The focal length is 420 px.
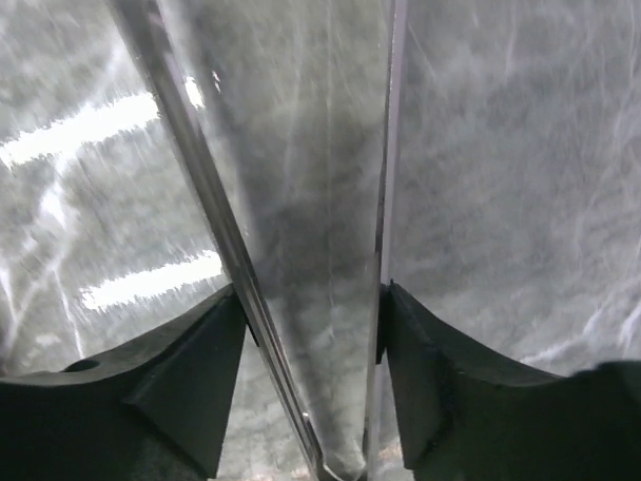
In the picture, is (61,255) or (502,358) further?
(61,255)

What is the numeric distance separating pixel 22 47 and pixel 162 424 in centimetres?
11.5

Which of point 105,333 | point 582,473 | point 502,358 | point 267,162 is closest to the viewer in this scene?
point 582,473

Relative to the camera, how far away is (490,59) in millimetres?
122

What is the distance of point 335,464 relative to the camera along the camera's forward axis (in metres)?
0.189

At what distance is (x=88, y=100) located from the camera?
12.6 cm

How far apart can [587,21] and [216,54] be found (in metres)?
0.109

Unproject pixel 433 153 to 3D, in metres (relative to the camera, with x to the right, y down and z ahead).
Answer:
(0.037, -0.028, 0.133)

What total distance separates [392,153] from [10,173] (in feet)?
0.407

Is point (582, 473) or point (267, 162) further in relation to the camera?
point (267, 162)

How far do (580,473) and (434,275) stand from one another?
0.117m

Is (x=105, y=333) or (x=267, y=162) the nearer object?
(x=267, y=162)

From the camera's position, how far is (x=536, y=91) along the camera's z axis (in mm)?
125

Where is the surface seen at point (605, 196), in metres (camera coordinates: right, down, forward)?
(0.098, -0.015, 0.139)

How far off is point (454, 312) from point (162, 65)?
5.13 inches

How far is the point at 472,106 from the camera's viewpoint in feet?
0.417

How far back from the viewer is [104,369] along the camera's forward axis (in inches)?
2.81

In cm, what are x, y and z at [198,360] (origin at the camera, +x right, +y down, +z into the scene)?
(-2.8, 2.7, 9.4)

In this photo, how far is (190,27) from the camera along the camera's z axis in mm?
118

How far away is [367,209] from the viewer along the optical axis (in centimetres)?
14.0

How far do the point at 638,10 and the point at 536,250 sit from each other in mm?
78

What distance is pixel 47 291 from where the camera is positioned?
0.152m

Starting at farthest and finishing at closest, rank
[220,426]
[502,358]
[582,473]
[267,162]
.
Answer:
[267,162], [220,426], [502,358], [582,473]
